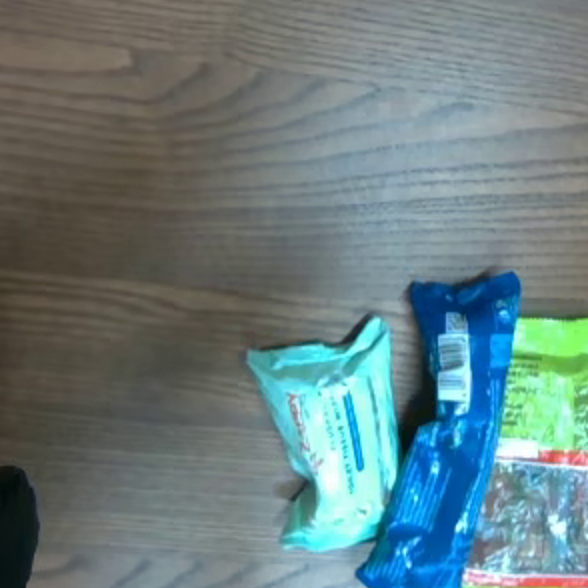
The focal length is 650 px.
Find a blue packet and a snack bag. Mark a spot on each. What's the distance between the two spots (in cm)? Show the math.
Blue packet: pixel (467, 315), depth ≈ 35.1 cm
Snack bag: pixel (323, 383), depth ≈ 34.1 cm
Difference across the image ≈ 8.4 cm
Depth difference = 35.1 - 34.1 = 1.0 cm
Straight-line distance = √(difference across the image² + depth difference²) = √(8.4² + 1.0²) = 8.5 cm
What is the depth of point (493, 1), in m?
0.362
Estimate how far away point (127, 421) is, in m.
0.364
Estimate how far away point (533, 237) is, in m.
0.383
